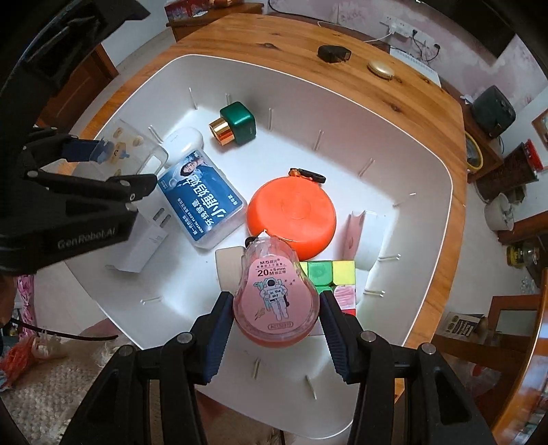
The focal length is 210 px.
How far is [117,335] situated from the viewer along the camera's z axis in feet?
0.547

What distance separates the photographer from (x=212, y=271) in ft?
0.636

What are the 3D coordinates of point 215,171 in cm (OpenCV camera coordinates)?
(-5.5, -6.4, 17.7)

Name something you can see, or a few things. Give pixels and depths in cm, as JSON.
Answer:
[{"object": "pink tape", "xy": [274, 293], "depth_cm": 10.5}]

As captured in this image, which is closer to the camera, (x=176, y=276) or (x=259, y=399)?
(x=259, y=399)

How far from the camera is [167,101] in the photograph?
0.183 metres

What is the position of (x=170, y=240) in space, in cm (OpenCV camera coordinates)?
(-11.0, -0.2, 19.7)

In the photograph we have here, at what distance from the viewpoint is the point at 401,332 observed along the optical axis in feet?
0.376

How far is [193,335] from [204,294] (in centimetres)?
11.9

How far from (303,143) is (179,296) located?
0.207 m

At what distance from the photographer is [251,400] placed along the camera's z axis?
0.114 metres

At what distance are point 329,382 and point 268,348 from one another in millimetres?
67

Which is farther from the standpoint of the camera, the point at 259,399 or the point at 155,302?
the point at 155,302

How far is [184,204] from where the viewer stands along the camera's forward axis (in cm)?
17.1

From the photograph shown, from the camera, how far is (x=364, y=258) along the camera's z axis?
0.508 feet

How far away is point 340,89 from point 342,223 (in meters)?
0.214

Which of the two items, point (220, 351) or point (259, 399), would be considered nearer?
point (220, 351)

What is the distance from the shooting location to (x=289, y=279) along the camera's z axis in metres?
0.108
